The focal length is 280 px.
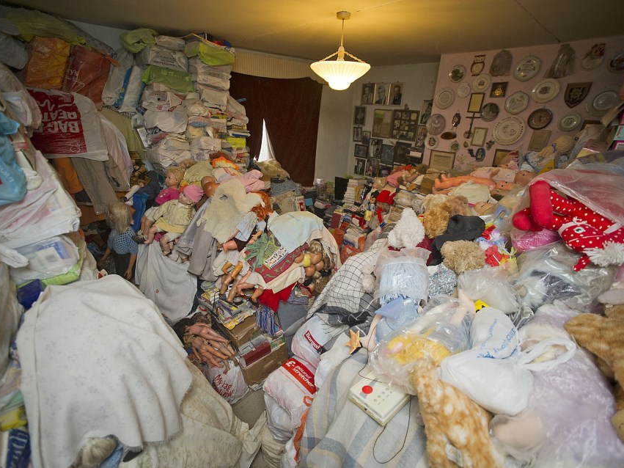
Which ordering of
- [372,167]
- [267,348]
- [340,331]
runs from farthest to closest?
[372,167]
[267,348]
[340,331]

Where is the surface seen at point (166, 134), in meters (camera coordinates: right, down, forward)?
(-1.69, -1.15, 3.28)

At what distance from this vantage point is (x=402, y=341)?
0.98m

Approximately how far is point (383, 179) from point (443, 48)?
1733 mm

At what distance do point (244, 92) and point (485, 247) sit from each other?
13.3 feet

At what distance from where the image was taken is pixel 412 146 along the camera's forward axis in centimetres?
484

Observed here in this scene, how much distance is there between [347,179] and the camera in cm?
473

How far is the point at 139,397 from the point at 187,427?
15.1 inches

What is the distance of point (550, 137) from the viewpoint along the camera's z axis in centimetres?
318

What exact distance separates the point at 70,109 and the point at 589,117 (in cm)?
503

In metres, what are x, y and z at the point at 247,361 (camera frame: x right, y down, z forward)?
(-0.46, 0.92, 2.04)

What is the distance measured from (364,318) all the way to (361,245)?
177 cm

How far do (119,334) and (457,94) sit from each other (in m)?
4.45

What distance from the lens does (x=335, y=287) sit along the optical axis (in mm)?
1678

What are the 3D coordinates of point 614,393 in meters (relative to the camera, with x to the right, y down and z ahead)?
(0.86, 0.45, 0.80)

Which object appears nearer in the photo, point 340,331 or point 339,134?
point 340,331

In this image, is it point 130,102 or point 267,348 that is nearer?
point 267,348

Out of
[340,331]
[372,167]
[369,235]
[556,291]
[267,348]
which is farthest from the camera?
[372,167]

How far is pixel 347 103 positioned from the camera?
565 cm

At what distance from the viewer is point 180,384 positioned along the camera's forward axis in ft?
3.77

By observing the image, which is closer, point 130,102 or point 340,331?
point 340,331

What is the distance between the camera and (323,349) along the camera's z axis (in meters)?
1.58

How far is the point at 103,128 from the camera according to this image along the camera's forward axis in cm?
283
